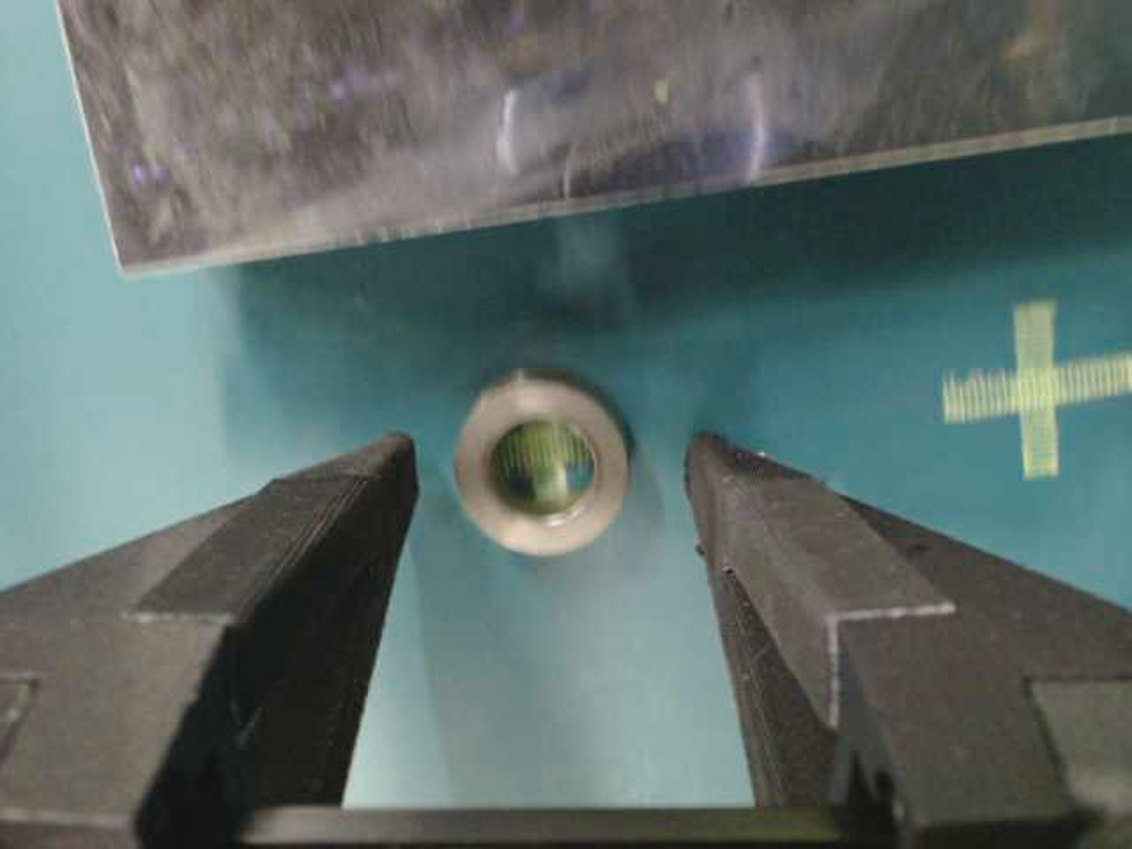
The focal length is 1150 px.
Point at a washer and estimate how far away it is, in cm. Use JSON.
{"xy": [543, 464], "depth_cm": 17.2}
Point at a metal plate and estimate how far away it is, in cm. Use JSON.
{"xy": [584, 108], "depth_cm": 13.6}
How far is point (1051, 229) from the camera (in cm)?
16.2
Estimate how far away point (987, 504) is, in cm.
17.2
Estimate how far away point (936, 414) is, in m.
0.169
